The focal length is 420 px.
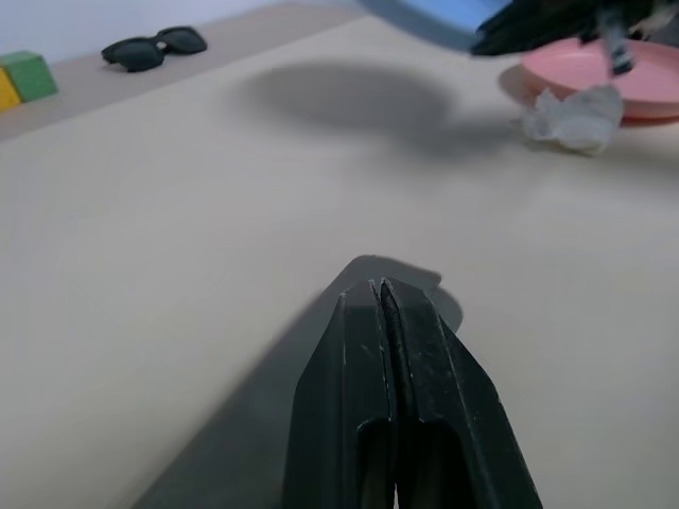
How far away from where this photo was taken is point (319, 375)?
0.219ft

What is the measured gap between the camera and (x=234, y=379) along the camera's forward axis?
0.604ft

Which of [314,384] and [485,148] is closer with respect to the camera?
[314,384]

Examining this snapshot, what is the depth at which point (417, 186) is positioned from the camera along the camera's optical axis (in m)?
0.297

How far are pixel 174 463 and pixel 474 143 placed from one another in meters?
0.305

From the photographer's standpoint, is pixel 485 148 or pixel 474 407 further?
pixel 485 148

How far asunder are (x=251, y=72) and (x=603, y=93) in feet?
1.196

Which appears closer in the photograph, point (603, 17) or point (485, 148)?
point (603, 17)

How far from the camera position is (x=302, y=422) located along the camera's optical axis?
0.061 m

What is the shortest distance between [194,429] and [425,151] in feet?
0.849

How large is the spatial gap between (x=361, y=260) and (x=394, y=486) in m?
0.178

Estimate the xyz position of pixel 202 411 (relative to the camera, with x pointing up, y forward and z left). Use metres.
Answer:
(-0.065, 0.173, 0.058)

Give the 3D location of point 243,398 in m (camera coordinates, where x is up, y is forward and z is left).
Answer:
(-0.061, 0.177, 0.041)

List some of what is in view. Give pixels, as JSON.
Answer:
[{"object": "crumpled clear scrap", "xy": [578, 116]}]

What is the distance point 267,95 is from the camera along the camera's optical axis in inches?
16.97

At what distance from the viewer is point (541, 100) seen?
34.9 cm

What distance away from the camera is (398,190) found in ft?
0.960

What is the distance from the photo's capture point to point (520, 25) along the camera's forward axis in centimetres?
26.1
